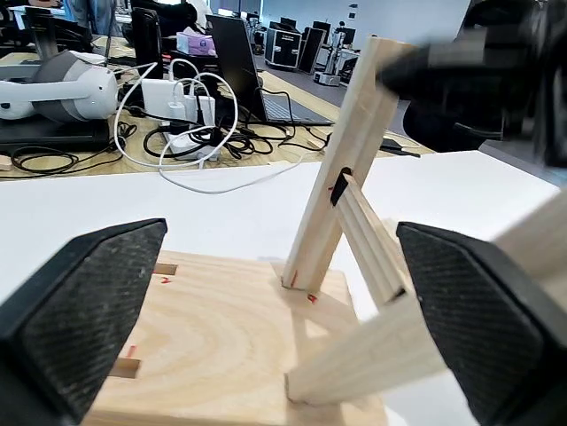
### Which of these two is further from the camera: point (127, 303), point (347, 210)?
point (347, 210)

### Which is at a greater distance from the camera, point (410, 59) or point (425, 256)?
point (410, 59)

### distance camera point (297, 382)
around 7.1 in

